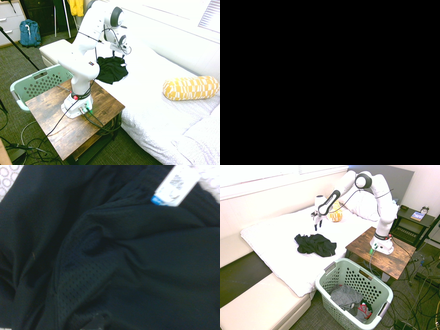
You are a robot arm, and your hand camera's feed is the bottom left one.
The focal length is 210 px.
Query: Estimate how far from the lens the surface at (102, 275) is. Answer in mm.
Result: Roughly 259 millimeters.
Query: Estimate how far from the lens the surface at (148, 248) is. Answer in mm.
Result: Roughly 279 millimeters.
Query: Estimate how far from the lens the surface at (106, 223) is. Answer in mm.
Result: Roughly 284 millimeters.
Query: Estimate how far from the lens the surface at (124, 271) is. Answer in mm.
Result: Roughly 271 millimeters.
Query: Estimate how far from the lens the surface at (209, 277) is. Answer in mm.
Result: Roughly 274 millimeters.
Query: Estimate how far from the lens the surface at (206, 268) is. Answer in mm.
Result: Roughly 272 millimeters.
